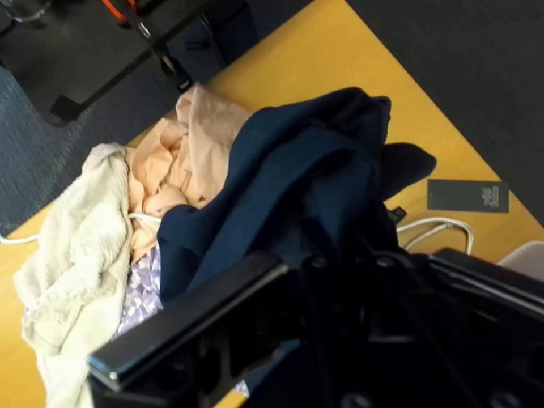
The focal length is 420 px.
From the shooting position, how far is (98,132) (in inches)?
54.35

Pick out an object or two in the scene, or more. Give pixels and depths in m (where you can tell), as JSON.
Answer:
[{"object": "cream cloth", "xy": [72, 249], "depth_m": 0.535}, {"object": "navy garment", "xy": [304, 164]}]

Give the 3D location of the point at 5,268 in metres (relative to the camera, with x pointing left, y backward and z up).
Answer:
(0.380, -0.581, -0.092)

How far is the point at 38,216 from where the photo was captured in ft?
1.917

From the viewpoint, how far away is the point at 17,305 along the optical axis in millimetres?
575

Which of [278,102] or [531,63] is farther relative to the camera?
[531,63]

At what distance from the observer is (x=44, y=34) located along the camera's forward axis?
0.493 meters

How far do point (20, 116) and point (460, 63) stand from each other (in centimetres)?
146.5

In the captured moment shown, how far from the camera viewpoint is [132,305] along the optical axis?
52.2 cm

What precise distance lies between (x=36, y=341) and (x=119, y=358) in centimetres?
53.0

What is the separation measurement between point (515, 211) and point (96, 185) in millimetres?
542

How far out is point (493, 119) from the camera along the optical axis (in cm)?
127.7

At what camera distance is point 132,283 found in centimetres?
52.3

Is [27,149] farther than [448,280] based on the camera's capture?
Yes

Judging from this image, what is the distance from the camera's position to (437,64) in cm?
131.1

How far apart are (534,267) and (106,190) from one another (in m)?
0.514

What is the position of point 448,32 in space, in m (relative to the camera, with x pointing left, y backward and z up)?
(-0.549, -1.316, 0.535)

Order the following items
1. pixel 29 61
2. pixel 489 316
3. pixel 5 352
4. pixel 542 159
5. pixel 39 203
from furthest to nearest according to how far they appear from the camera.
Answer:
pixel 39 203
pixel 542 159
pixel 5 352
pixel 29 61
pixel 489 316
